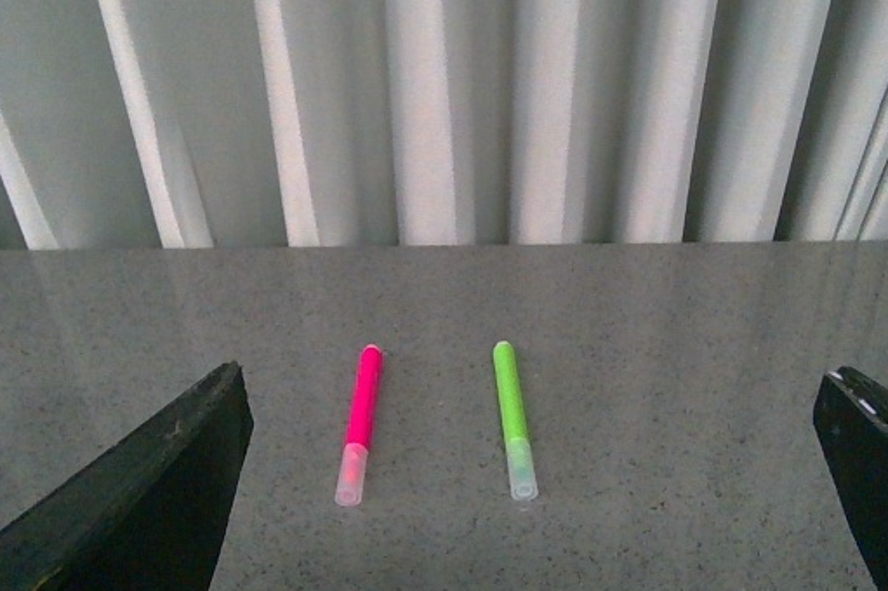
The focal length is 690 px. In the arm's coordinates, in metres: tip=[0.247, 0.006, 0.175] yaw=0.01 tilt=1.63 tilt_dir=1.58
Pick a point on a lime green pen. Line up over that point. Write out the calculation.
Lime green pen: pixel (518, 449)
Going straight down, the gripper lands: below the picture
Gap right in the picture ≈ 0.019 m
Gap up in the picture ≈ 0.245 m
Picture right, in the arm's axes = (cos(yaw), sin(yaw)) = (cos(0.01), sin(0.01)) = (1.000, 0.010)
Picture up, in the arm's axes = (-sin(yaw), cos(yaw)) = (-0.010, 1.000)
Move = gap right · picture right + gap up · picture up = 0.019 · (1.000, 0.010) + 0.245 · (-0.010, 1.000) = (0.017, 0.245) m
New position = tip + move = (0.247, 0.006) + (0.017, 0.245) = (0.264, 0.251) m
Distance to move = √(0.017² + 0.245²) = 0.246 m
Lined up already (within 0.02 m)? 0.246 ≥ 0.02, so no
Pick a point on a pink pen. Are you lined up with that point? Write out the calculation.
Pink pen: pixel (360, 431)
Going straight down, the gripper lands: below the picture
Gap right in the picture ≈ -0.080 m
Gap up in the picture ≈ 0.260 m
Picture right, in the arm's axes = (cos(yaw), sin(yaw)) = (cos(0.01), sin(0.01)) = (1.000, 0.010)
Picture up, in the arm's axes = (-sin(yaw), cos(yaw)) = (-0.010, 1.000)
Move = gap right · picture right + gap up · picture up = -0.080 · (1.000, 0.010) + 0.260 · (-0.010, 1.000) = (-0.083, 0.259) m
New position = tip + move = (0.247, 0.006) + (-0.083, 0.259) = (0.164, 0.265) m
Distance to move = √((-0.083)² + 0.259²) = 0.272 m
Lined up (within 0.02 m)? 0.272 ≥ 0.02, so no
